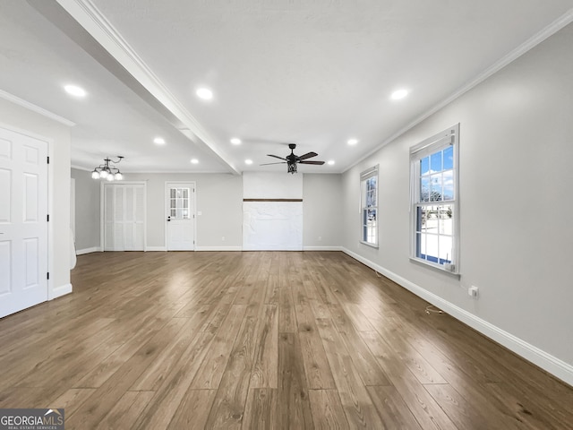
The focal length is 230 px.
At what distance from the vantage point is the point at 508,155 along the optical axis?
6.81 feet

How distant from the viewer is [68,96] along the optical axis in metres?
2.71

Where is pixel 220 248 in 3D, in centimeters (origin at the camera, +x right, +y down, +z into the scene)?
(-214, 109, 758)

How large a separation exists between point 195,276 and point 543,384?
446 centimetres

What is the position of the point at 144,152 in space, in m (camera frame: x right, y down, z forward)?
(-3.21, -1.41, 5.27)

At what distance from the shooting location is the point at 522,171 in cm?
196

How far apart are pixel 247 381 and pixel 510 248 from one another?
2.44 m

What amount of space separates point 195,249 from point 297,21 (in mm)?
7059

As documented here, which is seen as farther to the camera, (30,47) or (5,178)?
(5,178)

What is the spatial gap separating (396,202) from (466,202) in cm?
151

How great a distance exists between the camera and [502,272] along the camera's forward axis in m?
2.12

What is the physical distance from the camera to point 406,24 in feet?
5.54

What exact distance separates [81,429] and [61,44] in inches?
106

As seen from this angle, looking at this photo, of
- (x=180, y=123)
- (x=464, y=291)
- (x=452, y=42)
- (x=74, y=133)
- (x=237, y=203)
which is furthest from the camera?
(x=237, y=203)

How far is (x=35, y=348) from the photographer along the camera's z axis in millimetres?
2000

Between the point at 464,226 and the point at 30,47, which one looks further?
the point at 464,226

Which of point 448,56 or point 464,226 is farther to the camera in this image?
point 464,226

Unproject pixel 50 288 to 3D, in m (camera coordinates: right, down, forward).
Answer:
(-3.18, 0.98, 3.14)

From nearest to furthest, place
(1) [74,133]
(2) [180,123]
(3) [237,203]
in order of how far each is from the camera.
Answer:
(2) [180,123]
(1) [74,133]
(3) [237,203]

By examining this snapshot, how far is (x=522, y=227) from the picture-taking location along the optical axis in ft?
6.43

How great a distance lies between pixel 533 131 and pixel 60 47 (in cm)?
392

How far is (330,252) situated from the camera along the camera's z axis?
744 cm

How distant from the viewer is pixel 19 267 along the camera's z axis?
2797 millimetres
